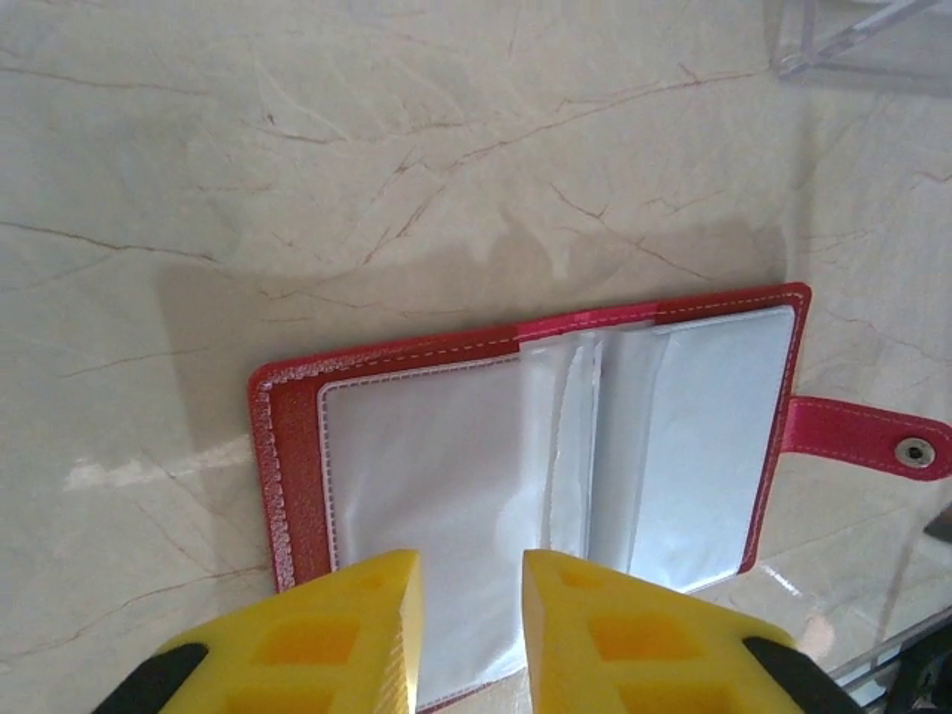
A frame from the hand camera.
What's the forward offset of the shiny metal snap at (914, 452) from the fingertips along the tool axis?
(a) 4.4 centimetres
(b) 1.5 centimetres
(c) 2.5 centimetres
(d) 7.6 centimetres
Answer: (d)
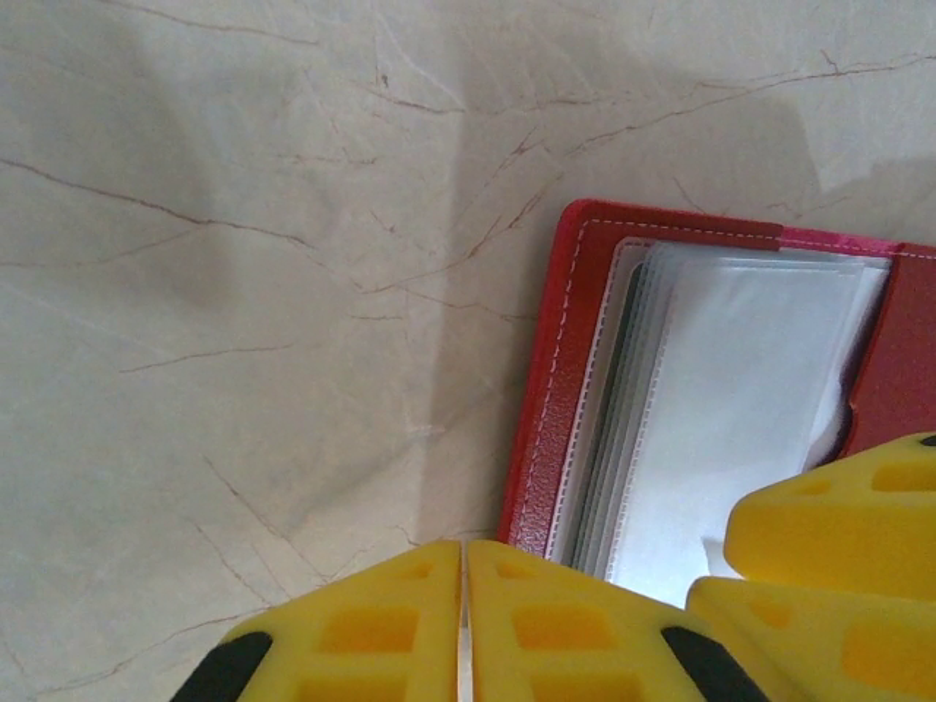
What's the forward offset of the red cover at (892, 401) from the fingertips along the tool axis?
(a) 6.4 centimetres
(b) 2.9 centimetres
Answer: (a)
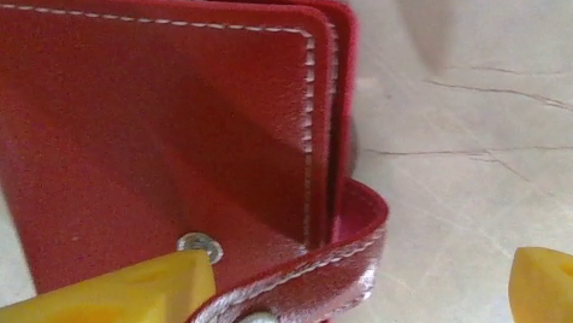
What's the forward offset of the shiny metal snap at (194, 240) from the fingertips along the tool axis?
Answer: 0.7 centimetres.
